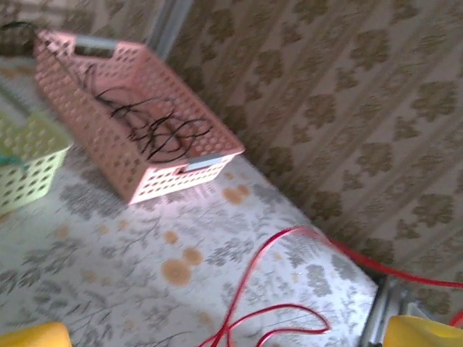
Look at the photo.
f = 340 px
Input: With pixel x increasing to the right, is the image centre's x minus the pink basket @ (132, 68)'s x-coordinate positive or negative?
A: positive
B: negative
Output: A: positive
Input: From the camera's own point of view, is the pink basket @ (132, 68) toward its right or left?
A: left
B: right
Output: A: left
